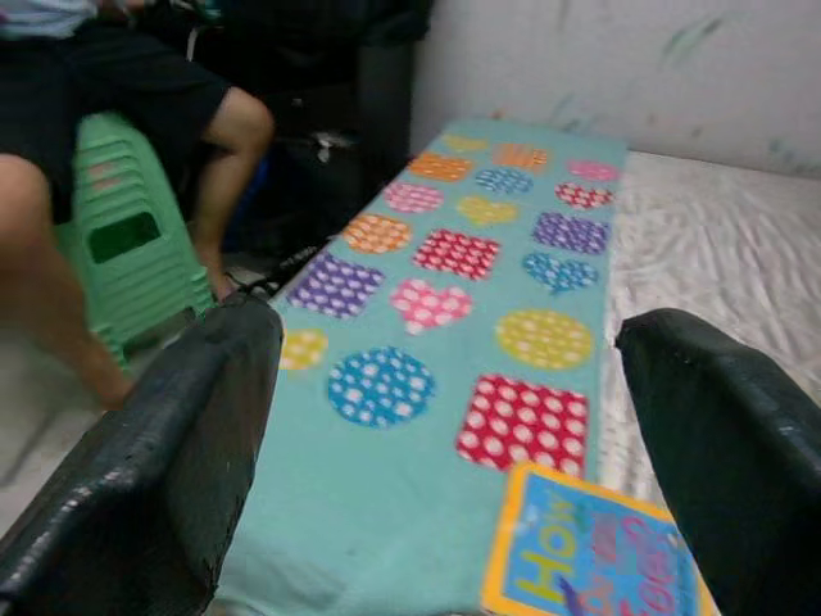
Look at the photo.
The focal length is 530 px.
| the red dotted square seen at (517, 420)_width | 132 millimetres |
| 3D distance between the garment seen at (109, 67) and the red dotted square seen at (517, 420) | 951 millimetres |
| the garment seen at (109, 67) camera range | 958 millimetres |
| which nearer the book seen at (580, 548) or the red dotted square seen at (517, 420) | the book |
